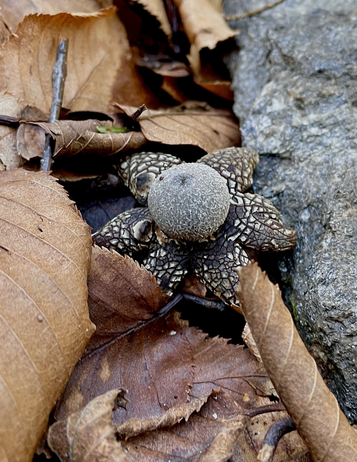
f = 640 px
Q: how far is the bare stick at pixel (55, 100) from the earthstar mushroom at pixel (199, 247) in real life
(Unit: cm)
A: That's roughly 6.8 centimeters.
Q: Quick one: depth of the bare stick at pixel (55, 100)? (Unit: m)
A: 0.205 meters, roughly.
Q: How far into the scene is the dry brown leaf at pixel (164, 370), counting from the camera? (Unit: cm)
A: 17.2 centimeters from the camera.
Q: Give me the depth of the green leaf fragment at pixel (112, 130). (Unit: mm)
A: Approximately 206 millimeters.
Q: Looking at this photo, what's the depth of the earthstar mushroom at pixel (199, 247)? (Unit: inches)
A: I'd say 7.3 inches.
